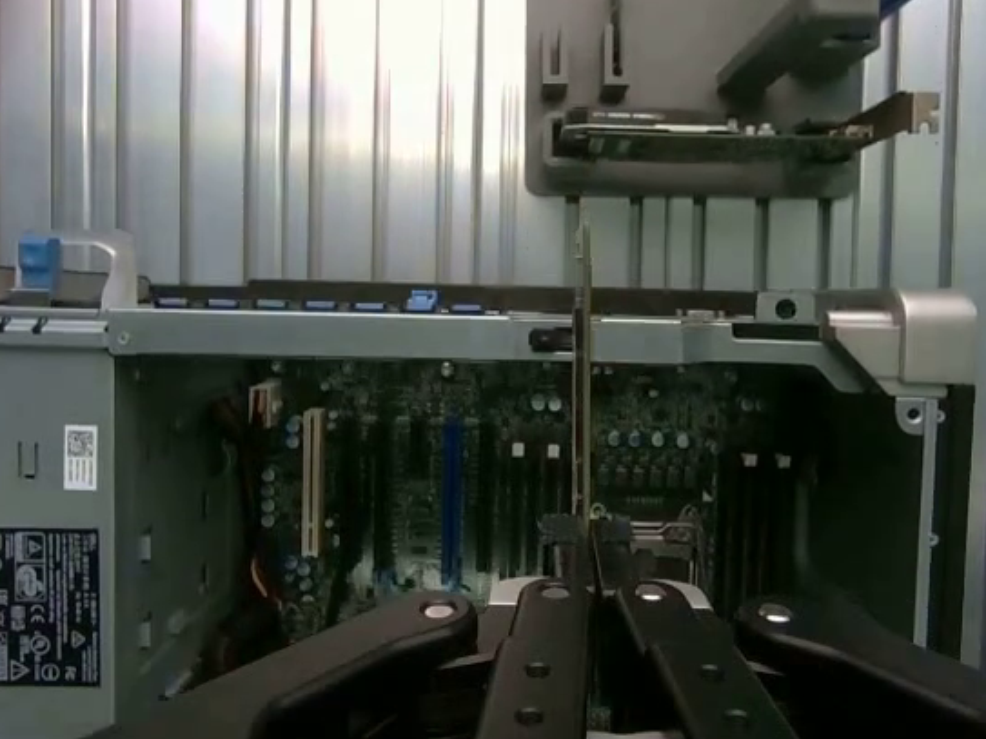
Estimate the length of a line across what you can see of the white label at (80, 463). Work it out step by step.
True span ≈ 2.5 cm
Opposite edges: (80, 425), (80, 489)
Span in the image = 489 - 425 = 64 px
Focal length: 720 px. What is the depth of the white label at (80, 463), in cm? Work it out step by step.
Distance from the camera = focal length × true span / span in the image = 720 × 2.5 / 64 = 28.1 cm
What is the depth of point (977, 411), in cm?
45.6
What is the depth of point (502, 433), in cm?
42.7
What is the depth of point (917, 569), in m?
0.29
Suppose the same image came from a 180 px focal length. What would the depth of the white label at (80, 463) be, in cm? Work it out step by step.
Distance from the camera = focal length × true span / span in the image = 180 × 2.5 / 64 = 7.0 cm
